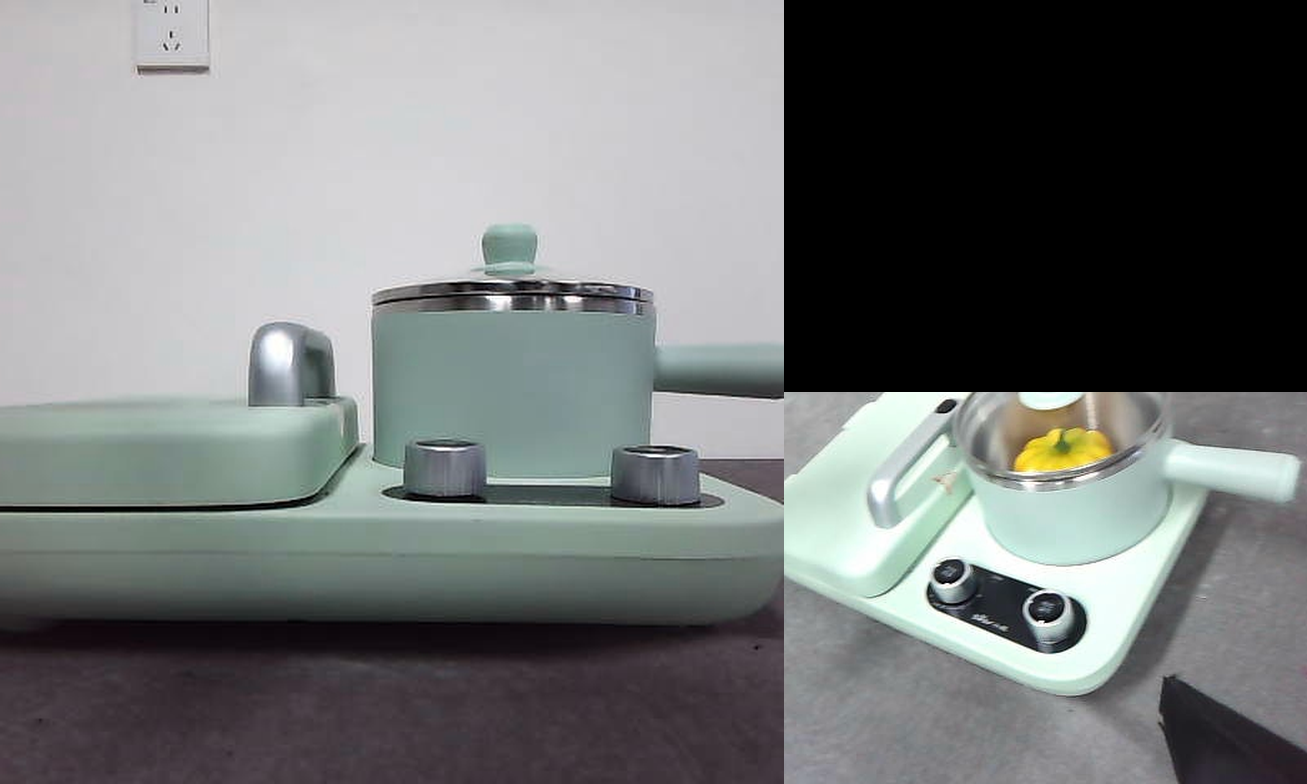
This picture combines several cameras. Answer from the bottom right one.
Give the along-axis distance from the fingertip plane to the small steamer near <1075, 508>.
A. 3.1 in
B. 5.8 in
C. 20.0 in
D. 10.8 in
D.
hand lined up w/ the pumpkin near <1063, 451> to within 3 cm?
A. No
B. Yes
A.
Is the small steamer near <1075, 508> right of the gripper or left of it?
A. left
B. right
B.
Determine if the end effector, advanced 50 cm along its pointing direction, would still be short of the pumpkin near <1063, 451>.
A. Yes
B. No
B.
